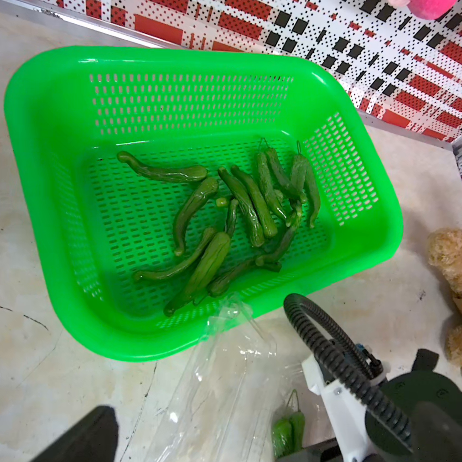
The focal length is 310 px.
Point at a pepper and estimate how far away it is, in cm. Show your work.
Location: (195, 173)
Endpoints: (125, 163), (204, 178)
Apparent size = √((204 − 125)² + (178 − 163)²) = 80 px
Real size ≈ 9.2 cm
Depth = focal length × real size / apparent size = 310 × 9.2 / 80 = 35.6 cm
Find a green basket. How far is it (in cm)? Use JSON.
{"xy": [183, 108], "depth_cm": 36.7}
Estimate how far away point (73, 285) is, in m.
0.222
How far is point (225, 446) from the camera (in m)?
0.312
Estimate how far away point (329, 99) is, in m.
0.425
